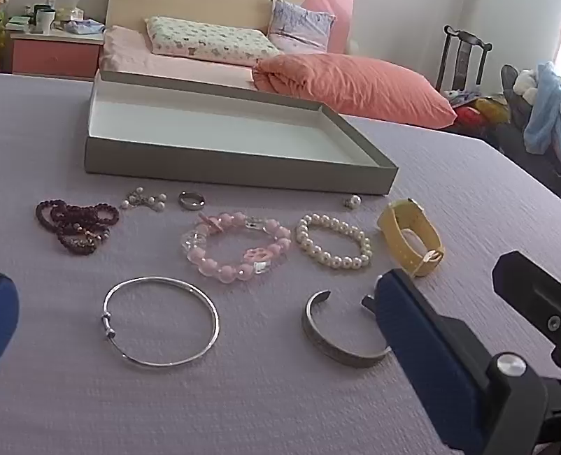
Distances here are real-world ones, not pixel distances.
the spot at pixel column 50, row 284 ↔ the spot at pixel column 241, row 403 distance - 0.133 m
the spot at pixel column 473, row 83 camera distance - 2.727 m
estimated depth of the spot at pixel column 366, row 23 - 2.655 m
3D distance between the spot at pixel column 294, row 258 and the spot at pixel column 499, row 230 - 0.311 m
